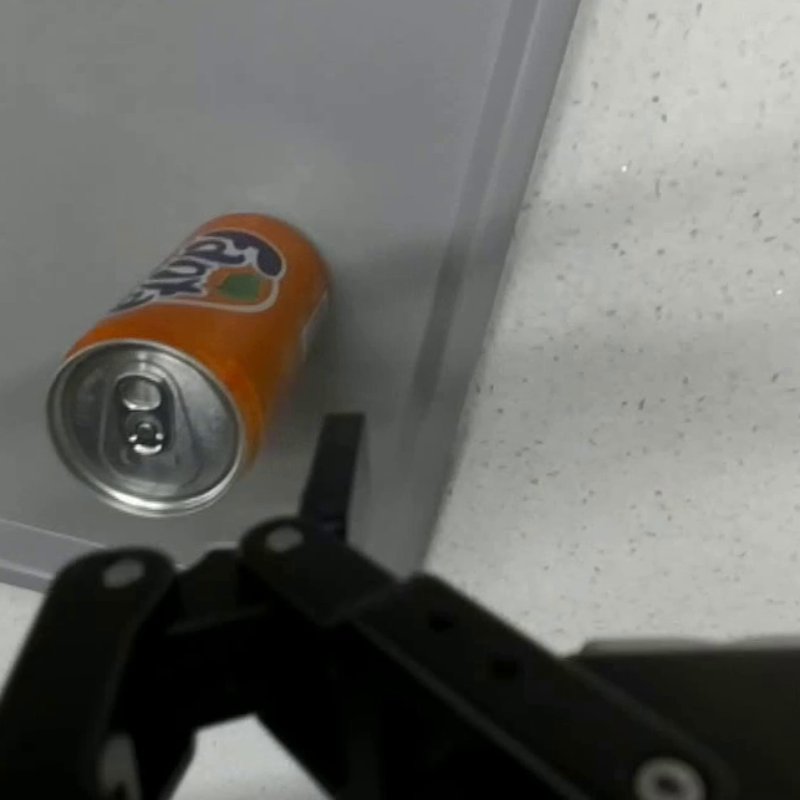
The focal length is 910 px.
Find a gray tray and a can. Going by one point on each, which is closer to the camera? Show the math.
Gray tray: at (5, 86), depth ≈ 31.0 cm
Can: at (171, 381), depth ≈ 23.2 cm
Compare the depths: 23.2 < 31.0
Closer to the camera: can
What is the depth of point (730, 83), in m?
0.288
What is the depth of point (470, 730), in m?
0.077
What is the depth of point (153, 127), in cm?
31.1
